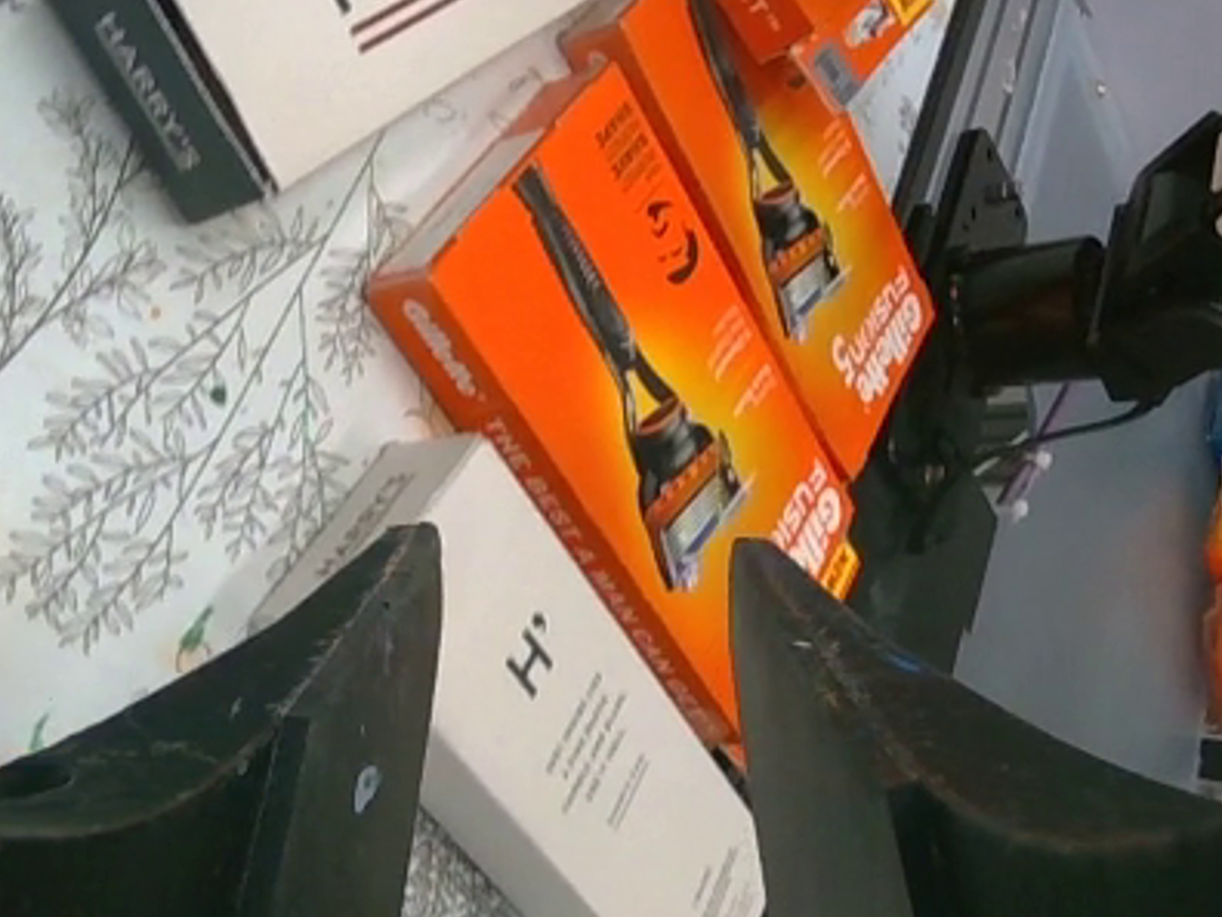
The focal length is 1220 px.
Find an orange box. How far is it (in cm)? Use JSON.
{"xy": [566, 307], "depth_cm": 31.0}
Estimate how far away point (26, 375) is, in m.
0.226
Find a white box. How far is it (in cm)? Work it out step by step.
Location: (572, 785)
Edge pixels: (447, 833), (641, 661)
Size in the image = sqrt((641 - 447)^2 + (833 - 661)^2) = 259 px
True size: about 6.2 cm
Distance from the camera = focal length * true size / size in the image = 1220 * 6.2 / 259 = 29.2 cm
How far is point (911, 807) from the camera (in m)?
0.068
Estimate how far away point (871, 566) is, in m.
0.472
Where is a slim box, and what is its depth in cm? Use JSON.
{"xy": [779, 171], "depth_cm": 39.8}
